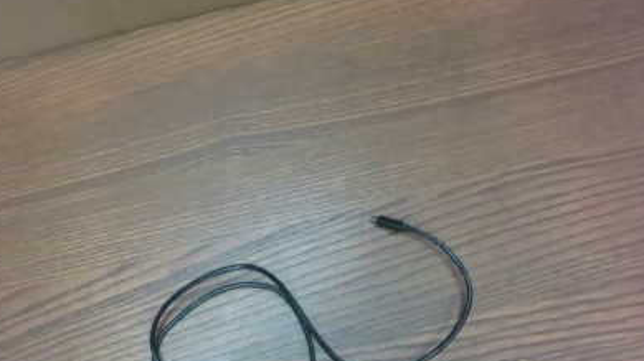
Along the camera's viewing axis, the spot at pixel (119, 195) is 50.1 cm out.
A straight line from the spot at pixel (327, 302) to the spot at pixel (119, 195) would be 22.3 cm long.
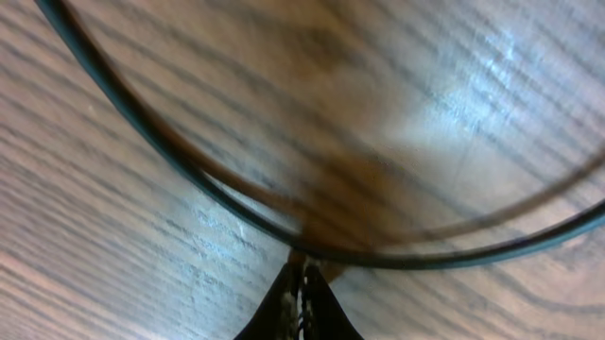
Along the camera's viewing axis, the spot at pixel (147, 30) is 7.3 cm out.
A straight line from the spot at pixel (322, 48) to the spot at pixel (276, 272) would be 6.6 cm long.
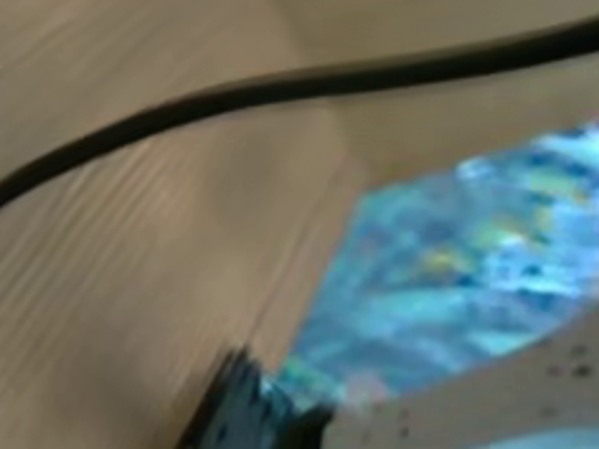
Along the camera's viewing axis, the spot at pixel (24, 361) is 50.6 cm out.
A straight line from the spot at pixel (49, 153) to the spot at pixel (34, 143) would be 1.4 cm long.
